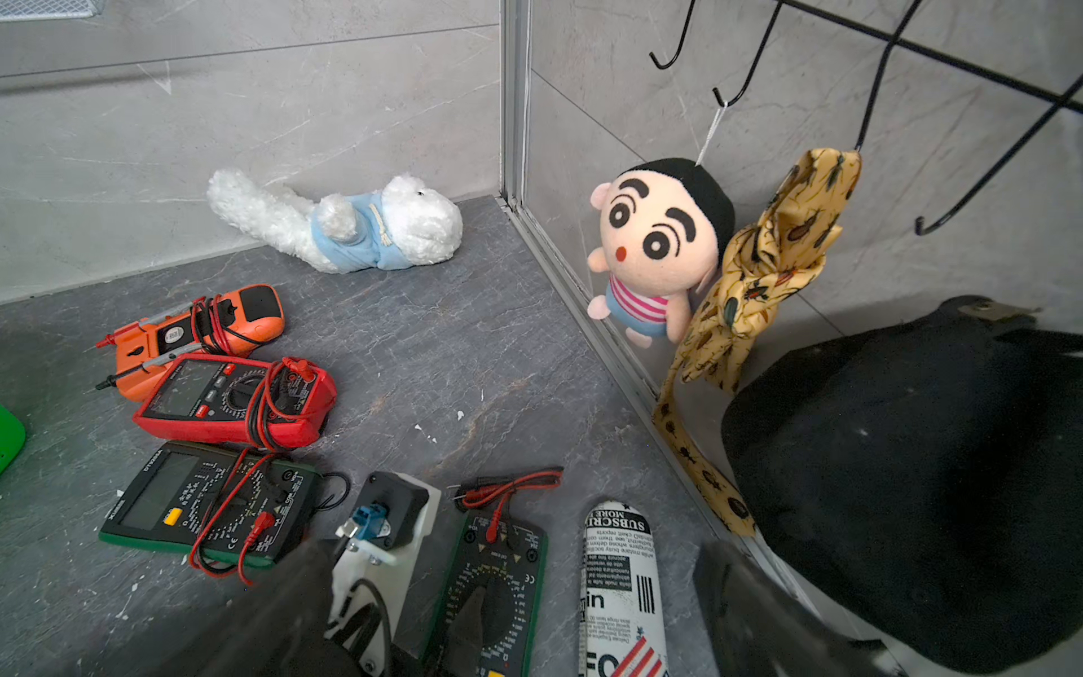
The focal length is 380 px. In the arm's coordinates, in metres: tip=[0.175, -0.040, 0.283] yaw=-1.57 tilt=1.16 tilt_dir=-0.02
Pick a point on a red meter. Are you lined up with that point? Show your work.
Red meter: at (220, 398)
Going straight down, the gripper lands at: (512, 640)
Offset right in the image: about -0.291 m
Offset up in the image: about 0.173 m
Image right, in the arm's axes = (cos(yaw), sin(yaw)) = (cos(-1.57), sin(-1.57)) = (0.001, -1.000)
Image up, in the arm's axes = (-sin(yaw), cos(yaw)) = (1.000, 0.001)
Move = offset right * image right + offset up * image up = -0.291 * (0.001, -1.000) + 0.173 * (1.000, 0.001) = (0.173, 0.291) m
Target = tip + move = (0.175, -0.040) + (0.173, 0.291) = (0.348, 0.251) m
Length of the move = sqrt(0.173^2 + 0.291^2) = 0.339 m
Lined up (within 0.02 m)? 0.339 >= 0.02, so no
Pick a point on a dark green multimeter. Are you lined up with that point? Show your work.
Dark green multimeter: at (167, 501)
Going straight down, the gripper lands at: (512, 640)
Offset right in the image: about -0.307 m
Offset up in the image: about 0.088 m
Image right, in the arm's axes = (cos(yaw), sin(yaw)) = (cos(-1.57), sin(-1.57)) = (0.001, -1.000)
Image up, in the arm's axes = (-sin(yaw), cos(yaw)) = (1.000, 0.001)
Move = offset right * image right + offset up * image up = -0.307 * (0.001, -1.000) + 0.088 * (1.000, 0.001) = (0.088, 0.307) m
Target = tip + move = (0.175, -0.040) + (0.088, 0.307) = (0.263, 0.267) m
Length of the move = sqrt(0.088^2 + 0.307^2) = 0.319 m
Lined up (within 0.02 m)? 0.319 >= 0.02, so no
